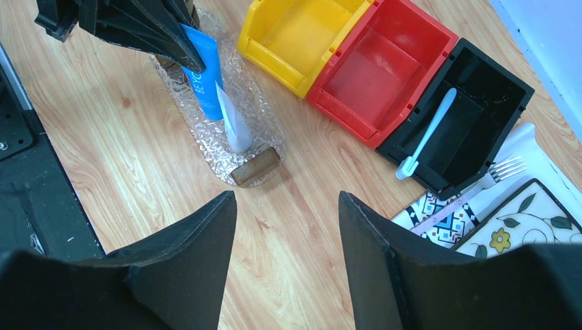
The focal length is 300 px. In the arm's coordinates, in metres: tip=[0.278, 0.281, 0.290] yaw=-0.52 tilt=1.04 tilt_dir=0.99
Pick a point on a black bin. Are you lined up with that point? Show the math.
Black bin: at (493, 94)
Spot straight below the gripper: (266, 207)
Gap right in the picture ≈ 0.327 m
Gap up in the picture ≈ 0.160 m
Picture right, in the arm's axes = (cos(yaw), sin(yaw)) = (cos(-0.52), sin(-0.52)) = (0.868, -0.497)
Picture up, in the arm's axes = (-sin(yaw), cos(yaw)) = (0.497, 0.868)
Move = gap right × picture right + gap up × picture up = 0.327 × (0.868, -0.497) + 0.160 × (0.497, 0.868) = (0.363, -0.024) m
Goal = tip + move = (0.278, 0.281) + (0.363, -0.024) = (0.641, 0.257) m
Distance to move = √(0.363² + (-0.024)²) = 0.364 m
Lined up (within 0.02 m)? 0.364 ≥ 0.02, so no
